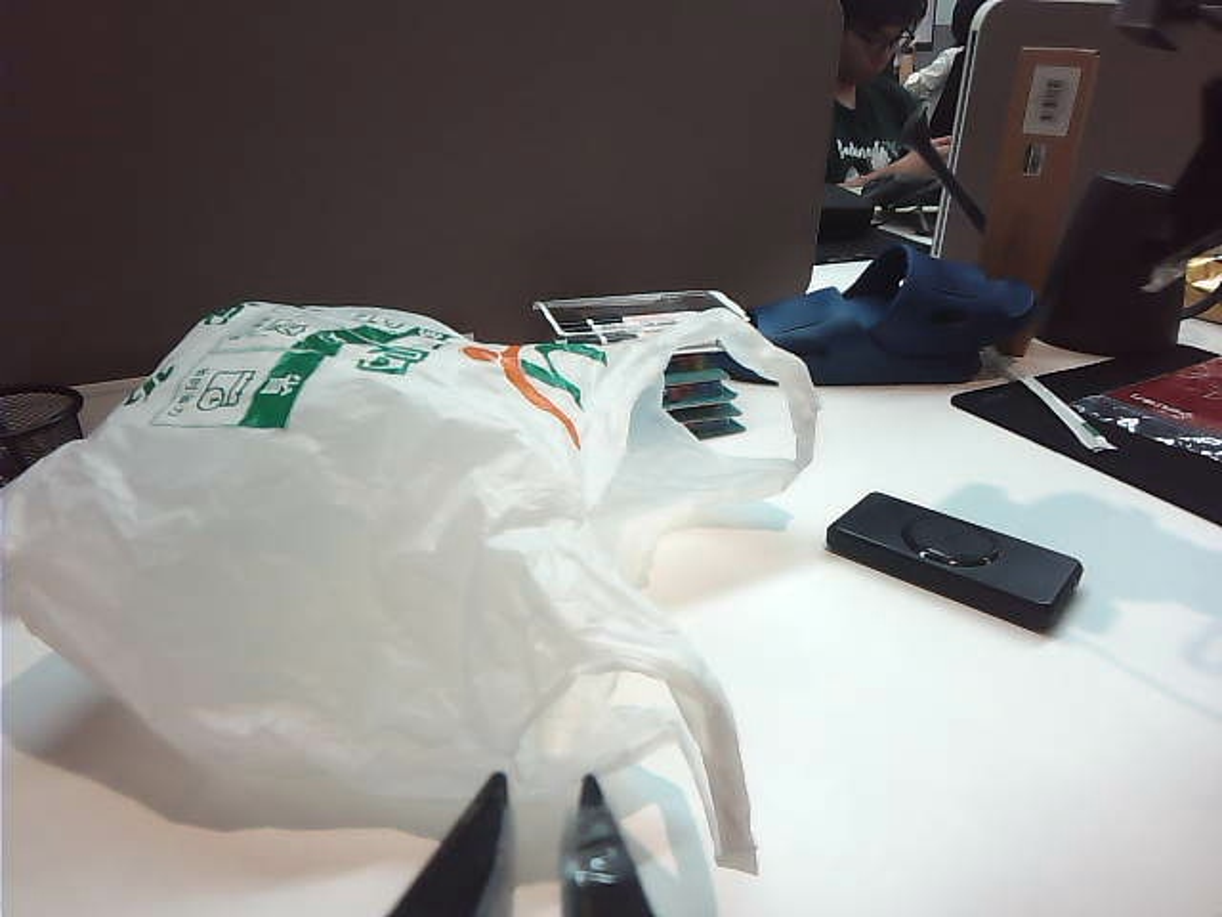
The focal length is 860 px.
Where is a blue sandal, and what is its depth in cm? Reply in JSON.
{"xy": [919, 316], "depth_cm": 81.5}
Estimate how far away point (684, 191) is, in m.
0.866
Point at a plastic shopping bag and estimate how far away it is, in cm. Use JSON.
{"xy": [346, 549], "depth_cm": 35.1}
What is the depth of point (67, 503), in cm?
37.6
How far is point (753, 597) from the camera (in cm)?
52.4
